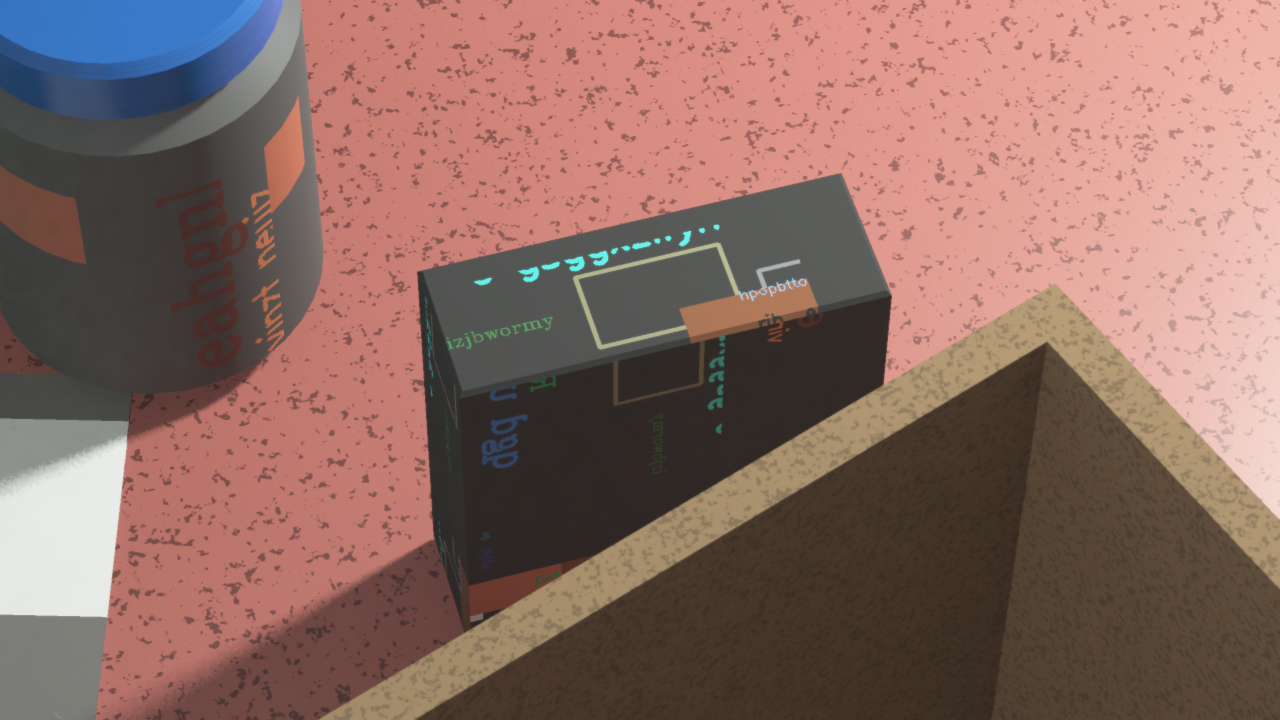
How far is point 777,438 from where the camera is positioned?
0.735m

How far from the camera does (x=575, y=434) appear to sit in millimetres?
716

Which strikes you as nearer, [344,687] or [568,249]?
[568,249]

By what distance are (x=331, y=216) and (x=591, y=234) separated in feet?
0.394

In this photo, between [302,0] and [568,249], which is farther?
[302,0]

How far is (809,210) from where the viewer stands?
719 mm

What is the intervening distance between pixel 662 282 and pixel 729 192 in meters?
0.120

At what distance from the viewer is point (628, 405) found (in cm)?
71.3

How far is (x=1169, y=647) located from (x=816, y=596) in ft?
0.154

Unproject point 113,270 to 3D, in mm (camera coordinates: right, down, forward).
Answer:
(-96, -16, 759)

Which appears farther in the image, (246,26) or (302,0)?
(302,0)

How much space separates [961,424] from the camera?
53.7 centimetres

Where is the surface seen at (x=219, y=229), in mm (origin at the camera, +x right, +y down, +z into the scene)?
(-76, -24, 756)

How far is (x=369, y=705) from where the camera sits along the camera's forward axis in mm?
503

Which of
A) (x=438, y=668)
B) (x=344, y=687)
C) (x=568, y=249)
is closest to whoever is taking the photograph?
(x=438, y=668)

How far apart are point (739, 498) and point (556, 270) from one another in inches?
7.68

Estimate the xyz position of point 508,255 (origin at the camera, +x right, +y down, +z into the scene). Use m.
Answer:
(-0.022, -0.018, 0.713)

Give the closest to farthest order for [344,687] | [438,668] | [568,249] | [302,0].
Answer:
1. [438,668]
2. [568,249]
3. [344,687]
4. [302,0]

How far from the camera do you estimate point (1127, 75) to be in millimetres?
846

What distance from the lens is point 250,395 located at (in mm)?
799

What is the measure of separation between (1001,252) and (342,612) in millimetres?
151

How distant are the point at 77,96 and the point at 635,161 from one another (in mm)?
146

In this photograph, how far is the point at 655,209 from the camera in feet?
2.707
